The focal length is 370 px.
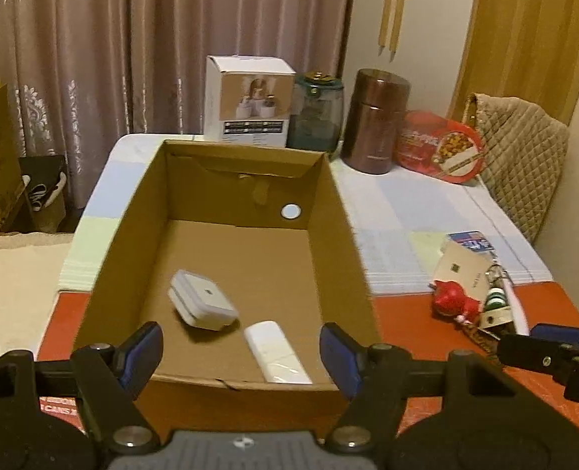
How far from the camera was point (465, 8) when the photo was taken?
0.696m

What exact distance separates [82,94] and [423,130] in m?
1.397

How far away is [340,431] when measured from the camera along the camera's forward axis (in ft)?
0.203

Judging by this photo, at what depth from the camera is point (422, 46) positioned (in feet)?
2.983

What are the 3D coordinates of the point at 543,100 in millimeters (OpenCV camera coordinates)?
(750, -383, 841)

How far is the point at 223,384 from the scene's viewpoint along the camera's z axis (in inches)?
8.17

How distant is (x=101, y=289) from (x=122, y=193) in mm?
348

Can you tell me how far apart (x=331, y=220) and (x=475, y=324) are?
0.792 feet

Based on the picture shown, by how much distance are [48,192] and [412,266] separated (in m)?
1.440

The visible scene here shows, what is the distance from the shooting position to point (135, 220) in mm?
359

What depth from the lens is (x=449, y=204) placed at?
70.0cm

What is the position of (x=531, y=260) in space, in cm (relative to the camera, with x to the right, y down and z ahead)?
(45.8, 4.6, 59.1)

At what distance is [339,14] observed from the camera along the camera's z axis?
1361 mm

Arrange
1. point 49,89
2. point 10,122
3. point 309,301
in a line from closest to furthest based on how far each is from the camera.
point 309,301, point 10,122, point 49,89

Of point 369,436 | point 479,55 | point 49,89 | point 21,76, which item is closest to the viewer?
point 369,436

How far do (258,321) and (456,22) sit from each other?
835 millimetres

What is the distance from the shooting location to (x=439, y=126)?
73.4 centimetres

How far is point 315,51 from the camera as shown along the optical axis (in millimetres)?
1510

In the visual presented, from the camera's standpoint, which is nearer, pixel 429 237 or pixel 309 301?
pixel 309 301

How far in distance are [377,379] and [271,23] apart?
1.544 meters

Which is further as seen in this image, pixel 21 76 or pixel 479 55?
pixel 21 76

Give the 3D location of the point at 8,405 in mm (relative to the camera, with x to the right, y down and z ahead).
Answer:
(-56, 35, 53)

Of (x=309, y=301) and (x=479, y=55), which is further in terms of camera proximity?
(x=479, y=55)
